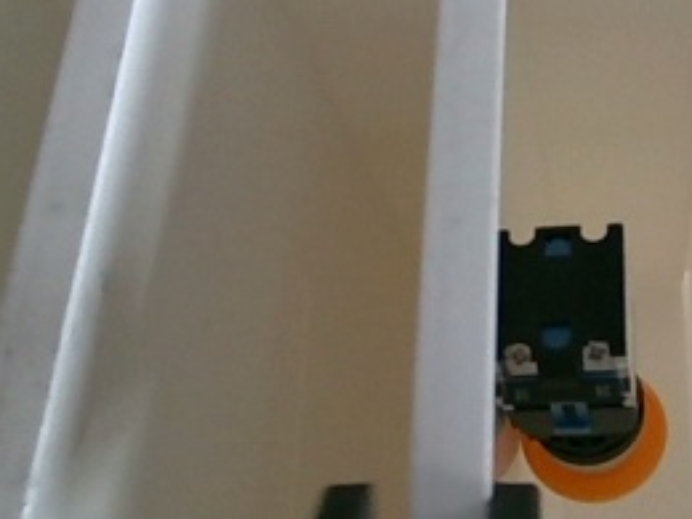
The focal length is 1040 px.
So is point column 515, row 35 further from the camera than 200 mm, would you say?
yes
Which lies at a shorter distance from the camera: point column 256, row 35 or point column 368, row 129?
point column 256, row 35
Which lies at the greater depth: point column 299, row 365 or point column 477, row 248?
point column 299, row 365
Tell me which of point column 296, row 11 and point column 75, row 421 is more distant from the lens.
point column 296, row 11
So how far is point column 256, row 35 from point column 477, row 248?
106 mm
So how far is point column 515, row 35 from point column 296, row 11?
59 mm
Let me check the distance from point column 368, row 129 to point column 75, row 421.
170 mm
